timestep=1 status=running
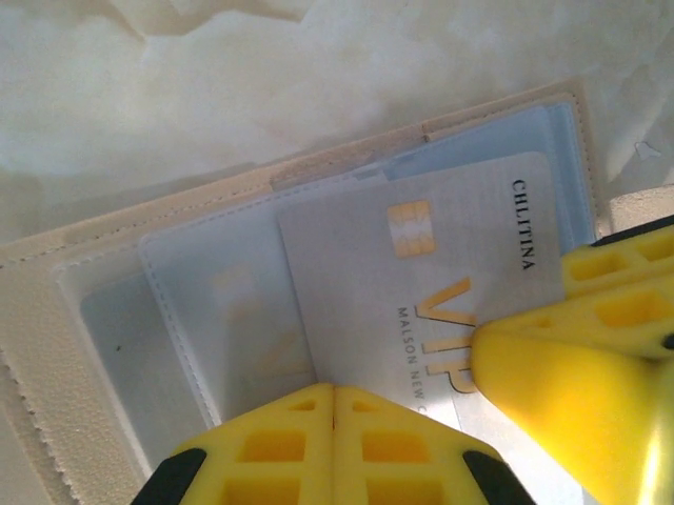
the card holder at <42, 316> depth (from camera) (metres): 0.076
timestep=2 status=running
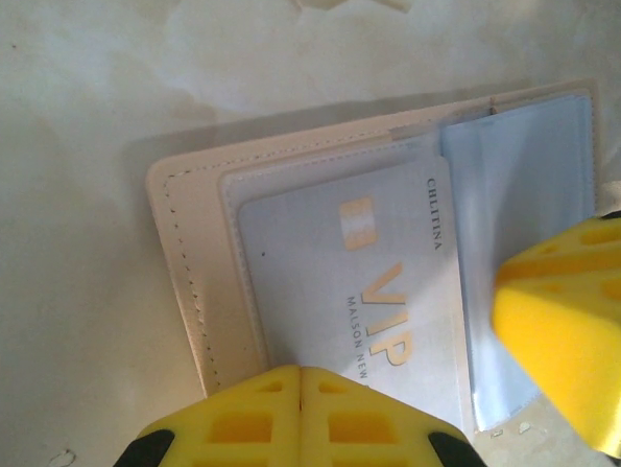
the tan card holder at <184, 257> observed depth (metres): 0.083
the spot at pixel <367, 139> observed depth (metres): 0.100
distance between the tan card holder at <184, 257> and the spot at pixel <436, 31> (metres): 0.097
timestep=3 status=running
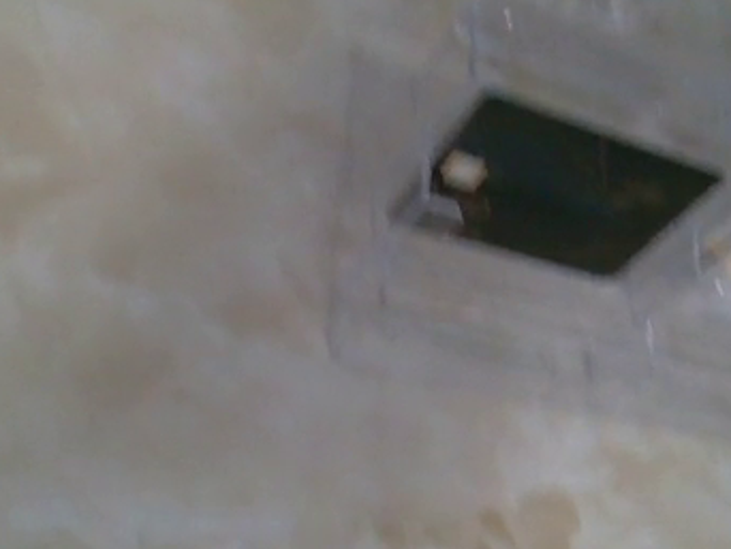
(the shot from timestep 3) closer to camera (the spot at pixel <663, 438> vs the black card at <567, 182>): black card at <567, 182>
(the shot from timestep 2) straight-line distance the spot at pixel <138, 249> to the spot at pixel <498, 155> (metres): 0.102
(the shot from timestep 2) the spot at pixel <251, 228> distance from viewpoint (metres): 0.086
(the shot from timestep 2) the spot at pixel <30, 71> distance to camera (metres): 0.071
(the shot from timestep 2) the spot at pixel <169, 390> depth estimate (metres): 0.086
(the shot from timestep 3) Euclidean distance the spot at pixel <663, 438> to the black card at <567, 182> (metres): 0.118
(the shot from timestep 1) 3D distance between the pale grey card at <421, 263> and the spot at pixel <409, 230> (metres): 0.007
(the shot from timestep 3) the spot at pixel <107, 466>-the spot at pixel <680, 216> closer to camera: spot at pixel <107, 466>
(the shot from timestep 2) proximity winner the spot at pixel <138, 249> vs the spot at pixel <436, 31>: spot at pixel <138, 249>
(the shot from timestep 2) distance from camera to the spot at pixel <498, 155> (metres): 0.122
